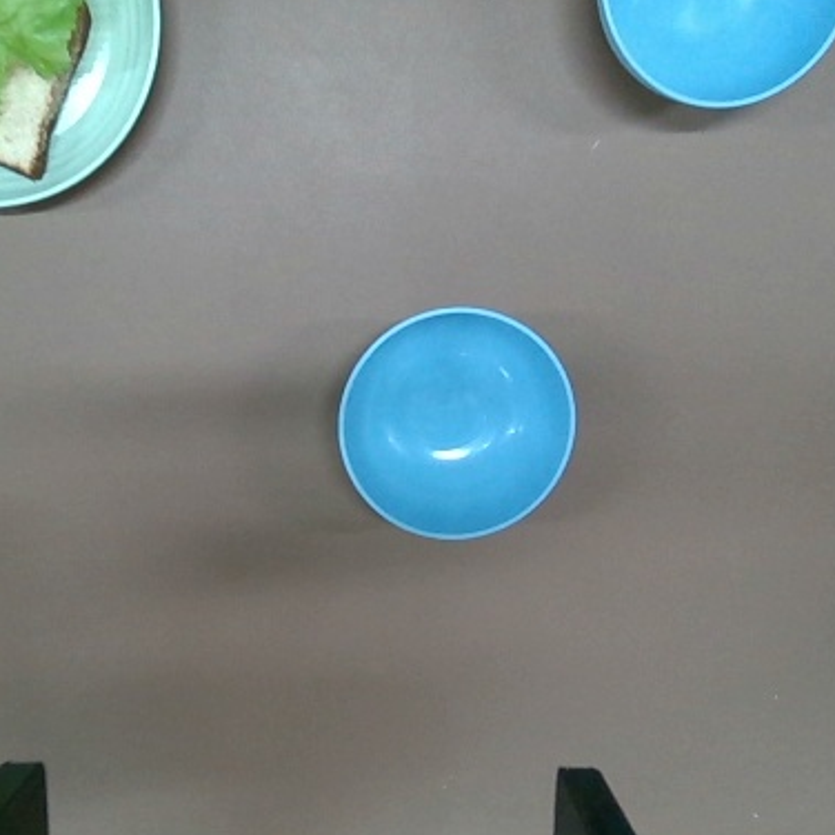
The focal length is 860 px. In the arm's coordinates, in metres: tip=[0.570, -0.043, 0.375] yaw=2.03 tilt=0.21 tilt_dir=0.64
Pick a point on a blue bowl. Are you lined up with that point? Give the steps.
Blue bowl: at (458, 405)
Where the gripper would land: (319, 383)
Error right in the picture ≈ 0.085 m
Error up in the picture ≈ -0.014 m
Picture right, in the arm's axes = (cos(yaw), sin(yaw)) = (cos(2.03), sin(2.03)) = (-0.443, 0.896)
Picture up, in the arm's axes = (-sin(yaw), cos(yaw)) = (-0.896, -0.443)
Move = error right × picture right + error up × picture up = 0.085 × (-0.443, 0.896) + (-0.014) × (-0.896, -0.443) = (-0.025, 0.082) m
Target = tip + move = (0.570, -0.043) + (-0.025, 0.082) = (0.545, 0.039) m
Distance to move = √((-0.025)² + 0.082²) = 0.086 m
Lined up (within 0.02 m)? 0.086 ≥ 0.02, so no
